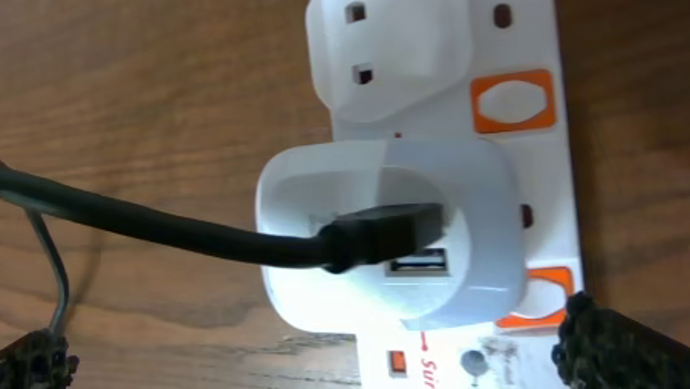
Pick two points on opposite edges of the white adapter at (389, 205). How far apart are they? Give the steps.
Real size ≈ 8.7 cm
Endpoints: (257, 219), (570, 187)
Size in the image = √((570 − 257)² + (219 − 187)²) = 315 px
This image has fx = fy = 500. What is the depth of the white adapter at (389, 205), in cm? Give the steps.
Distance = focal length × real size / size in the image = 500 × 8.7 / 315 = 13.8 cm
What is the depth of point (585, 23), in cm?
14.7
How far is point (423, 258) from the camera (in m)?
0.12
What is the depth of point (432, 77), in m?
0.14
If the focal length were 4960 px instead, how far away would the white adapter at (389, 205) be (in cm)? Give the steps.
Distance = focal length × real size / size in the image = 4960 × 8.7 / 315 = 137.0 cm
